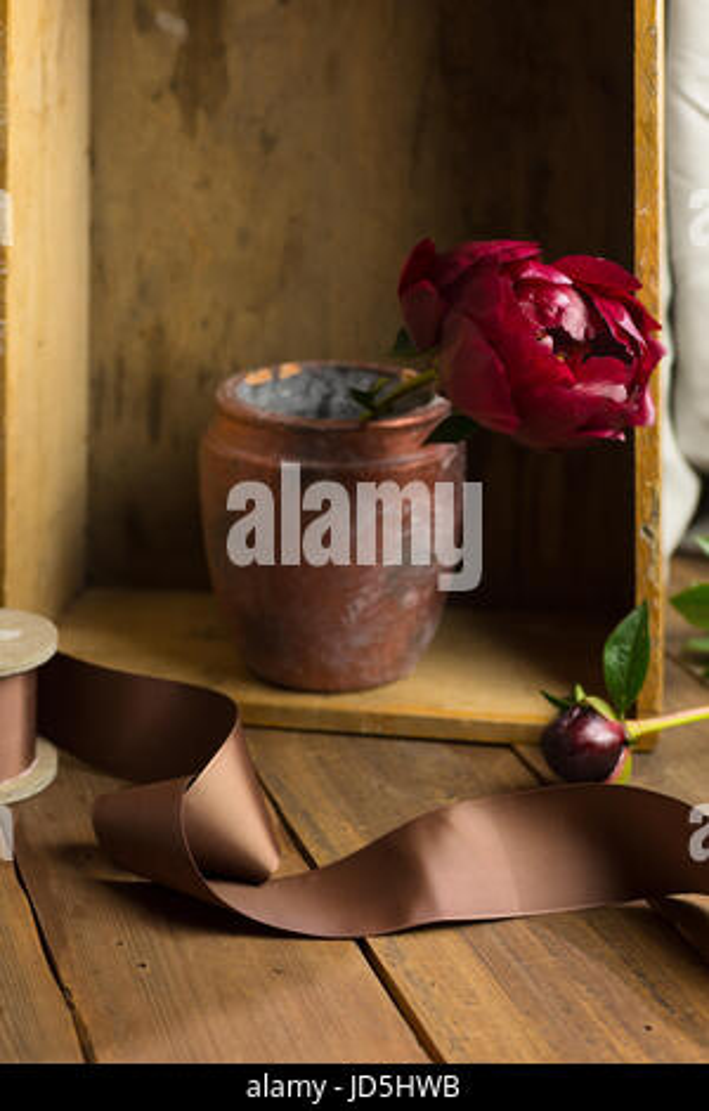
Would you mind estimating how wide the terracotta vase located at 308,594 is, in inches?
roughly 4.7 inches

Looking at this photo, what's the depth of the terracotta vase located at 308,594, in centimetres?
I'd say 112.6 centimetres.

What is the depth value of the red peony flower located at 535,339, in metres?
Looks like 1.011 metres.

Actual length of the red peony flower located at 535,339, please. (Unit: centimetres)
Around 11.6 centimetres long.

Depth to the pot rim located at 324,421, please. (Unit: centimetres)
Somewhere near 111.4 centimetres.

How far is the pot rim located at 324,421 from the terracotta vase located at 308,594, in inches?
I get 3.2 inches.

